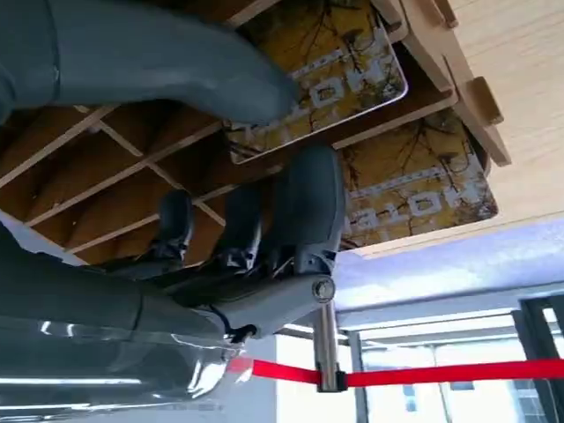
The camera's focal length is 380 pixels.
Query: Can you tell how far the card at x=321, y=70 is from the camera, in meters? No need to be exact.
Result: 0.13
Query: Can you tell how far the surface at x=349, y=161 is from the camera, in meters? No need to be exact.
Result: 0.17
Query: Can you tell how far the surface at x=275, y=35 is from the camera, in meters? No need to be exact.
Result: 0.14
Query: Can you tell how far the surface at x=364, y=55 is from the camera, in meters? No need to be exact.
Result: 0.12
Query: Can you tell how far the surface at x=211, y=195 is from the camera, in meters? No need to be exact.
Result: 0.17
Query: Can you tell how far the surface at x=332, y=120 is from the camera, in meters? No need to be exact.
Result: 0.12
